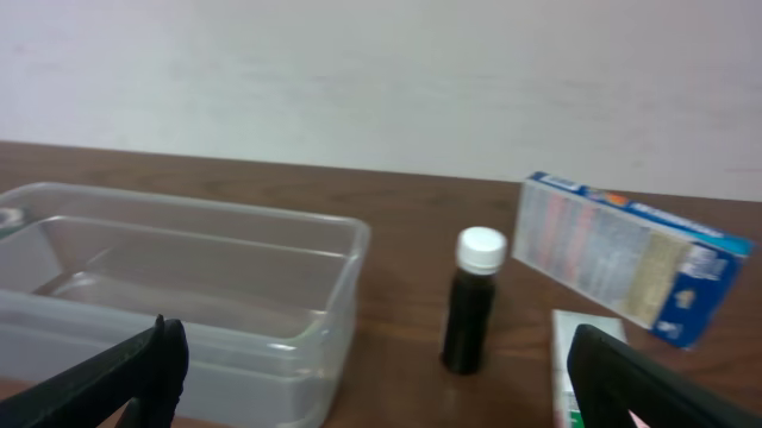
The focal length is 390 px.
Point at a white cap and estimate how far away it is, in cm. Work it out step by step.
Position in the image: (482, 243)
Endpoints: (477, 274), (485, 227)
Span in pixels = √((485 - 477)² + (274 - 227)²) = 48 px
Physical span ≈ 3.2 cm
Distance = focal length · physical span / span in pixels = 390 · 3.2 / 48 = 26.0 cm
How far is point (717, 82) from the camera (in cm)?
49.4
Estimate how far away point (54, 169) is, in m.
0.592
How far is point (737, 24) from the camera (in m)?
0.462
